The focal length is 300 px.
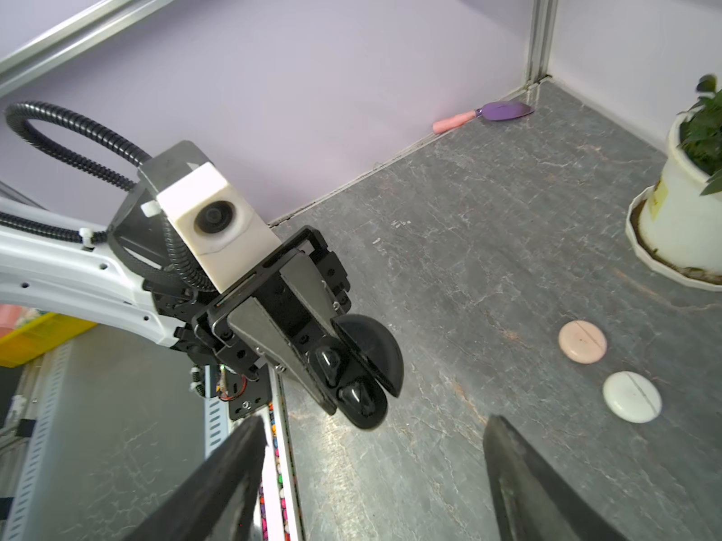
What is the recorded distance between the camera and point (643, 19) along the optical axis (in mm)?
436

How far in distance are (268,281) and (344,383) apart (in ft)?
0.273

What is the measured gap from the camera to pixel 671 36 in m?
0.413

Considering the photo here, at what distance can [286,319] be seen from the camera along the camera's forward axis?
0.712ft

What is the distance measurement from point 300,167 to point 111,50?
323 mm

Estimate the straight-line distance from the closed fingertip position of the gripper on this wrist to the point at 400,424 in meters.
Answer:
0.347

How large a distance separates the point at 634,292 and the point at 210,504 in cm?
50.6

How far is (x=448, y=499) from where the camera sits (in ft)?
1.162

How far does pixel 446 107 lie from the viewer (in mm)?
661

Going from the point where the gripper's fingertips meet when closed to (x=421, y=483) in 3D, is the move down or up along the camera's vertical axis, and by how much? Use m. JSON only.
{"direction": "down", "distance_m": 0.191}

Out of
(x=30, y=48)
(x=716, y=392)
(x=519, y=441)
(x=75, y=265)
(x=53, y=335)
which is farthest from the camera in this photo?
(x=53, y=335)

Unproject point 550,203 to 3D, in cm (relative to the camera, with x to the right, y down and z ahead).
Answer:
(31.4, -10.5, 48.8)

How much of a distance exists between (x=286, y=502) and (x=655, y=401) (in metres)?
0.451

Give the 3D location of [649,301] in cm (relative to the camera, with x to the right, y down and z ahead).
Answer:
(37.1, 3.7, 37.6)

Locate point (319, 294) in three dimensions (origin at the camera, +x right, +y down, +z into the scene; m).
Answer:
(-0.024, 0.013, 0.186)

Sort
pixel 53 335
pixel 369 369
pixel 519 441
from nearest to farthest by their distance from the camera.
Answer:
pixel 519 441 < pixel 369 369 < pixel 53 335

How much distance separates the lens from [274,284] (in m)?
0.201

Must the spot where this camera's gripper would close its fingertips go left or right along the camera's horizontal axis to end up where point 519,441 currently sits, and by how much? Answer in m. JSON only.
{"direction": "right", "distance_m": 0.036}

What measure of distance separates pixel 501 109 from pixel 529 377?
1.644 ft

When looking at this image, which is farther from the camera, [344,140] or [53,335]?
[53,335]

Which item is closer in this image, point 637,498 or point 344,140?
point 637,498

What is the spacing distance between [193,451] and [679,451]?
62.2 centimetres

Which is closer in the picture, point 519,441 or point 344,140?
point 519,441

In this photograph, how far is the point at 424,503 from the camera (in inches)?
14.18

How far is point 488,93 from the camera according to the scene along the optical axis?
670 millimetres

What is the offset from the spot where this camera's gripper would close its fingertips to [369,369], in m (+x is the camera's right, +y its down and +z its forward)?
(0.001, -0.004, 0.049)

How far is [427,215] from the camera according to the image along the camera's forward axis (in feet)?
1.832
